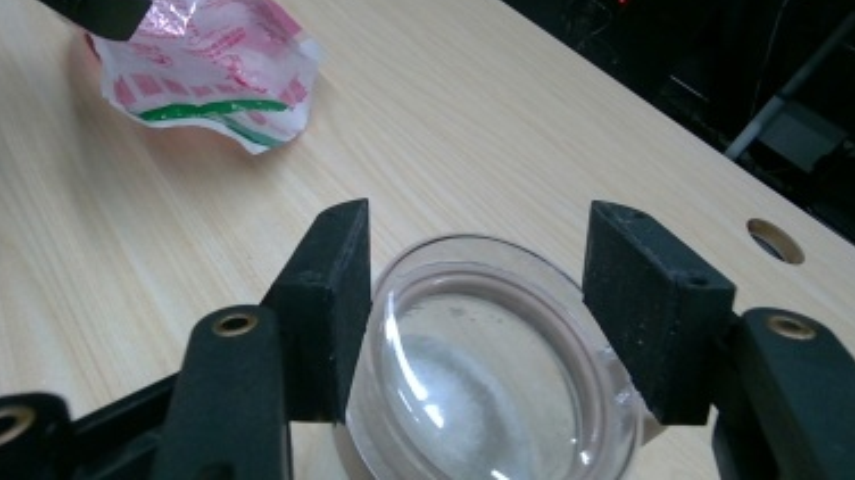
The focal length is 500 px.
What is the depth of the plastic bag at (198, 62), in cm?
30.8
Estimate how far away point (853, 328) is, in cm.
35.0
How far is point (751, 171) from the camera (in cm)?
158.1
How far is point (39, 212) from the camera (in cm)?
23.0
